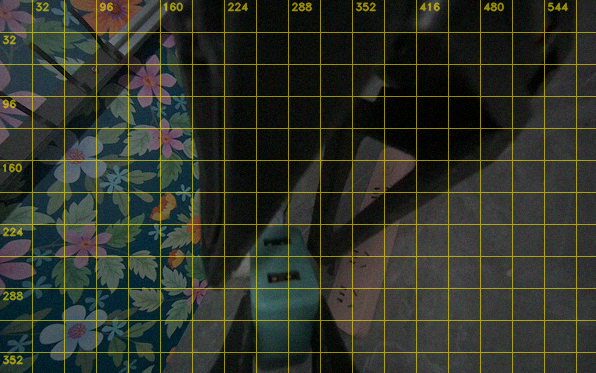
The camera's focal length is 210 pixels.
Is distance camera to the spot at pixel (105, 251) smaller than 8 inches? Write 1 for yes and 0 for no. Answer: 0
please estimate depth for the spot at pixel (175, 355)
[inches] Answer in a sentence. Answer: The depth is 17.2 inches.
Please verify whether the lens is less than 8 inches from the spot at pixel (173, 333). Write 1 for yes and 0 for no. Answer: 0
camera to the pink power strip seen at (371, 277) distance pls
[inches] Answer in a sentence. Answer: I'd estimate 9.0 inches.
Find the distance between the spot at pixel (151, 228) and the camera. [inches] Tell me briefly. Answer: Close to 17.4 inches.
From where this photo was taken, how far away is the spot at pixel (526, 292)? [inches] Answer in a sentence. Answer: The camera is 6.6 inches from the spot at pixel (526, 292).
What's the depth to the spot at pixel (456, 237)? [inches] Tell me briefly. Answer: About 8.6 inches from the camera.
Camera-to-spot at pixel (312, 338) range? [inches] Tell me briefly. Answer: Around 3.5 inches.
